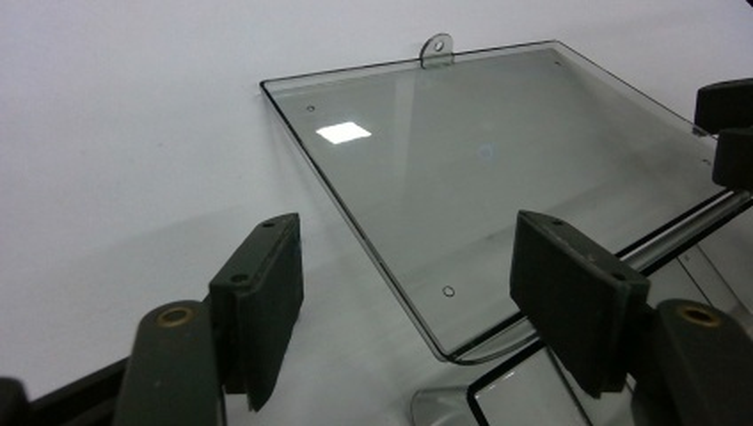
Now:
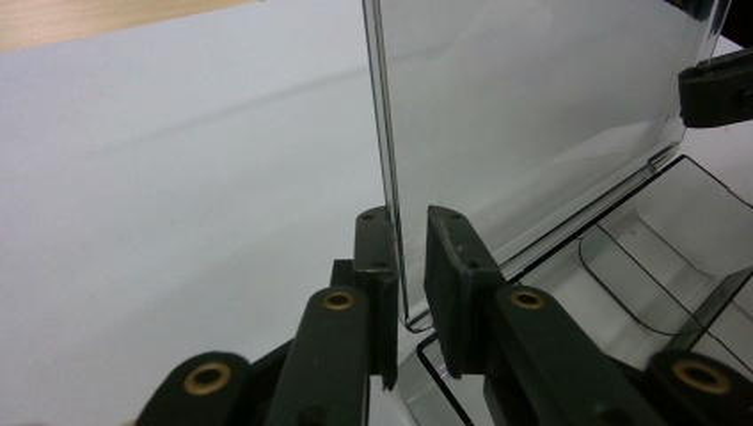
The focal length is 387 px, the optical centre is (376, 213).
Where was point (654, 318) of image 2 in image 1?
hidden
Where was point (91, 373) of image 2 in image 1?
[11, 324]
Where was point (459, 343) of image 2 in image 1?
on the gripper
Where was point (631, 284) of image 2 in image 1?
hidden
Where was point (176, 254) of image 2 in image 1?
[155, 184]
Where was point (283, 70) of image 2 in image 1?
out of view
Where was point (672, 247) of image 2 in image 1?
[732, 290]
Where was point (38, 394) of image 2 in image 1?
out of view
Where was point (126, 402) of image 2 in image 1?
[55, 371]
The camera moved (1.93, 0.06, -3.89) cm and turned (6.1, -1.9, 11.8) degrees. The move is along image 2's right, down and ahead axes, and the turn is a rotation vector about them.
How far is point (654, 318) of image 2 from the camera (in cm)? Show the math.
In image 1: hidden, so can't triangulate
Estimated depth ≈ 19.1 cm
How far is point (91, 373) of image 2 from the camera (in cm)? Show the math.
In image 1: (11, 324)
Lens distortion: small
With the camera's turn undone = (11, 324) rotated by (-6.1, 1.9, -11.8) degrees = (53, 439)
Shift in y = 439 − 373 = 66 px
Pixels from centre = 439 − 213 = 226 px
Depth = (focal length × move down − pixels from centre × move ahead) ÷ shift = (387 × 0.06 − 226 × (-3.89)) ÷ 66 = (23.22 − (-879.14)) ÷ 66 = 902.36 ÷ 66 = 13.7 cm
